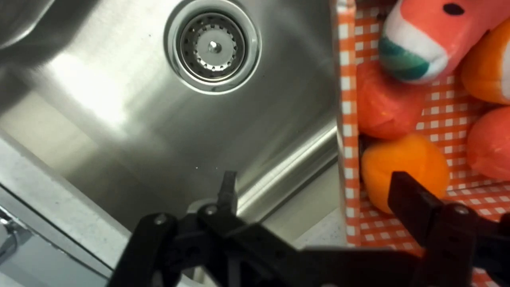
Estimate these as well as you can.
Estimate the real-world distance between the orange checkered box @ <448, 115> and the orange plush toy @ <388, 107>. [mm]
81

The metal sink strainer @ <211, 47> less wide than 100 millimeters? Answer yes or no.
Yes

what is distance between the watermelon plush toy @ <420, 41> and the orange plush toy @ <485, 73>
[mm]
77

